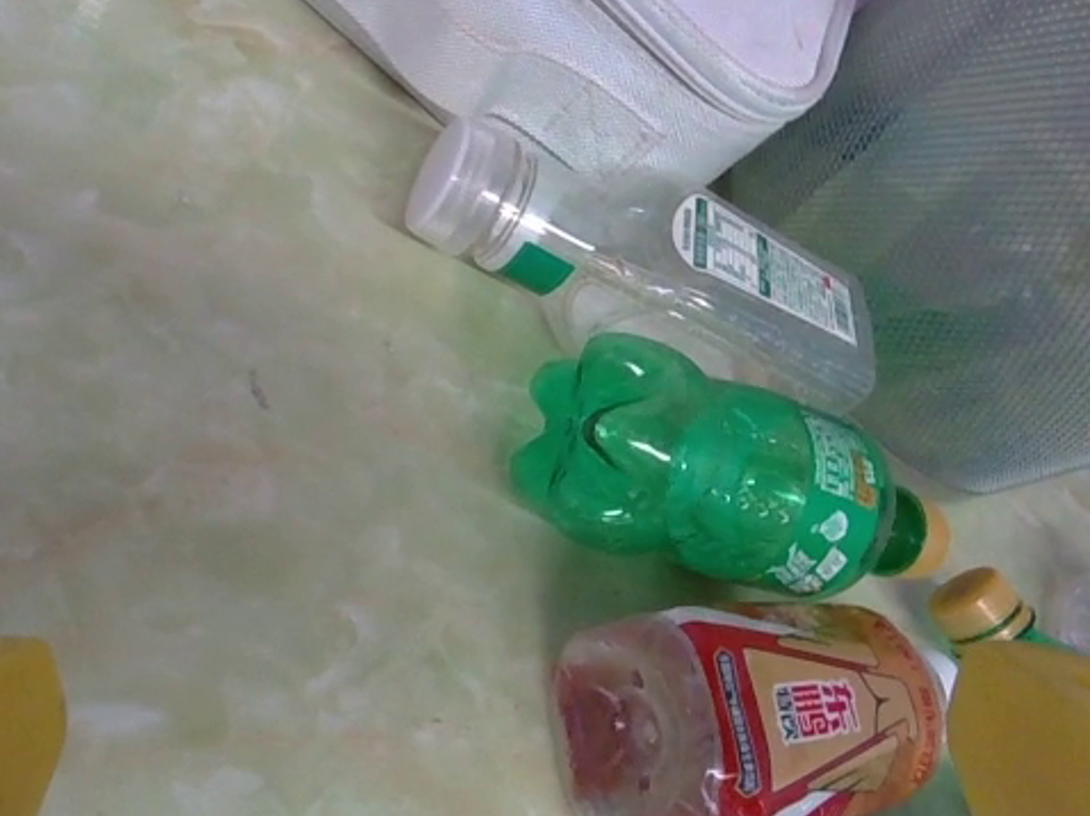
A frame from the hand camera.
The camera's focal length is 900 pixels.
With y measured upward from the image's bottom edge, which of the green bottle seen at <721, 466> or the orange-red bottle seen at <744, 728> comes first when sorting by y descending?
the green bottle
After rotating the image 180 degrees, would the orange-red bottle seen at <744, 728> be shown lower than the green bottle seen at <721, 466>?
no
